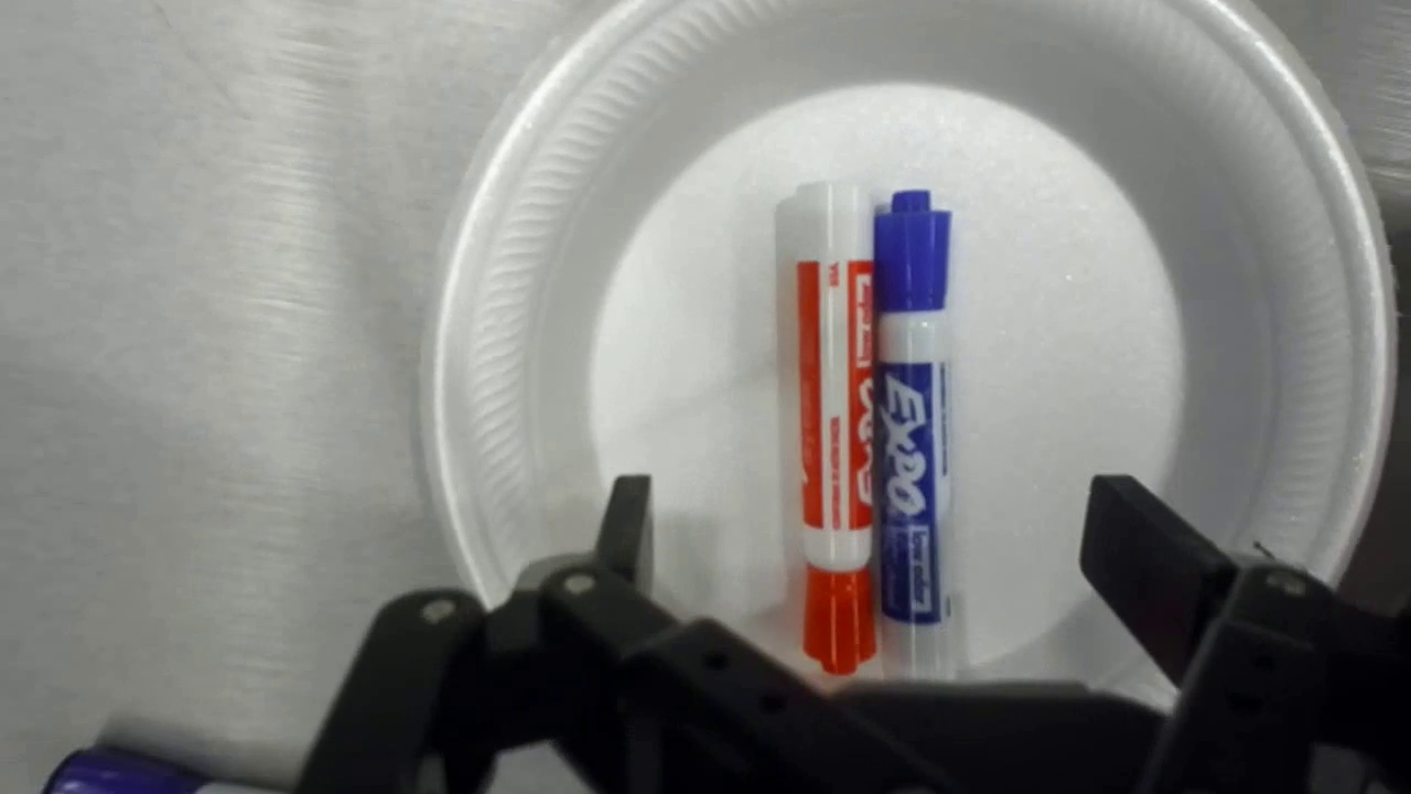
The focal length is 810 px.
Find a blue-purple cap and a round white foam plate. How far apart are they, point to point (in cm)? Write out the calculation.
Blue-purple cap: pixel (913, 227), depth ≈ 18.6 cm
Round white foam plate: pixel (1115, 128), depth ≈ 19.7 cm
Gap in the image plane ≈ 5.8 cm
Depth gap = 19.7 − 18.6 = 1.1 cm
Distance = √(gap in the image plane² + depth gap²) = √(5.8² + 1.1²) = 5.9 cm
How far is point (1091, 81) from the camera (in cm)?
19.4
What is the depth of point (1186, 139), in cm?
19.1
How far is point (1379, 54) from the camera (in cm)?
20.6
